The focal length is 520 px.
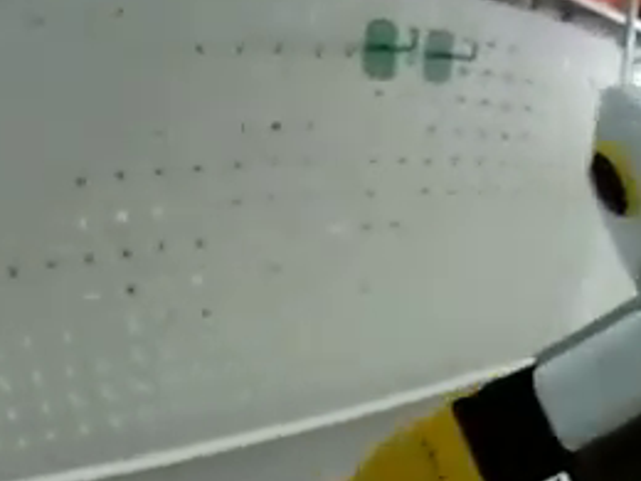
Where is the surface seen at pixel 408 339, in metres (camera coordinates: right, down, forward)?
(0.078, 0.087, 0.458)

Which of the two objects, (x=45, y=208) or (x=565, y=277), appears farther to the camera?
(x=565, y=277)

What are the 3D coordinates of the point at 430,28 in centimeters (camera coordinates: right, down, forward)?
(7.9, -16.5, 37.3)

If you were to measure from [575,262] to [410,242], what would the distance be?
23.6 cm

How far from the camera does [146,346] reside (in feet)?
1.163

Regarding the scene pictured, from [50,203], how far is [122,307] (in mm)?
87

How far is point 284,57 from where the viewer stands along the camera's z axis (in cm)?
33.6

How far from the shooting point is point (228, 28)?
0.315 m

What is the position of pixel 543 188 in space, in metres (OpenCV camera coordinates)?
(0.213, -0.056, 0.476)

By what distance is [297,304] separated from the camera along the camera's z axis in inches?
15.70

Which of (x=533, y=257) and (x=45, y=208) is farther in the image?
(x=533, y=257)

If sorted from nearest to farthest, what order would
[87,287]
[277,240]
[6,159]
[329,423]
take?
[6,159], [87,287], [277,240], [329,423]

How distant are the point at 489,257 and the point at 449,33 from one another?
8.22 inches

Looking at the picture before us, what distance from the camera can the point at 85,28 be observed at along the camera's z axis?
27.7 cm

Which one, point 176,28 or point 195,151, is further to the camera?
point 195,151

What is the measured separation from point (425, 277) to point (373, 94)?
0.540ft

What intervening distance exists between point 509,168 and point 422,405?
0.236 metres

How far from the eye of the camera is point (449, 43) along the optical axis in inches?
15.10

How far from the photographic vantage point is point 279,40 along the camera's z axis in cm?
33.1

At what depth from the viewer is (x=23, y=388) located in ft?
1.051

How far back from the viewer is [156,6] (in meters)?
0.291

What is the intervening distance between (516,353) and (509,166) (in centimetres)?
21.6

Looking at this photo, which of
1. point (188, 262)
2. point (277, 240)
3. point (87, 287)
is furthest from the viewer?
point (277, 240)
